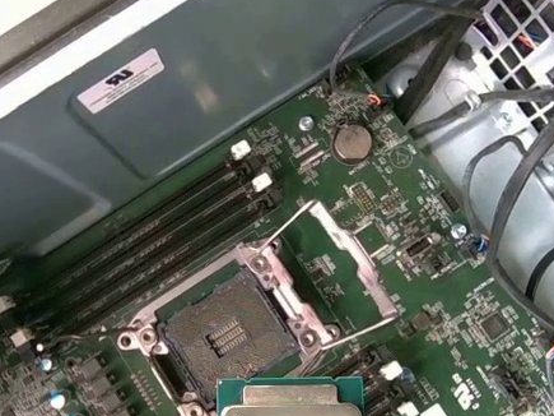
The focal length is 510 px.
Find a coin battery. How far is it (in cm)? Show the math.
Pixel: (353, 143)
Edges: (333, 136), (373, 150)
Size in pixels = √((373 − 333)² + (150 − 136)²) = 42 px
True size ≈ 2.2 cm
Distance from the camera = focal length × true size ÷ size in pixels = 510 × 2.2 ÷ 42 = 26.7 cm
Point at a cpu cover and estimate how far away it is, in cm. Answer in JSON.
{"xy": [362, 264], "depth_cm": 26.8}
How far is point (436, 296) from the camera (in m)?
0.27
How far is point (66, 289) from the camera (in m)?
0.28
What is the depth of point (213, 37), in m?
0.18
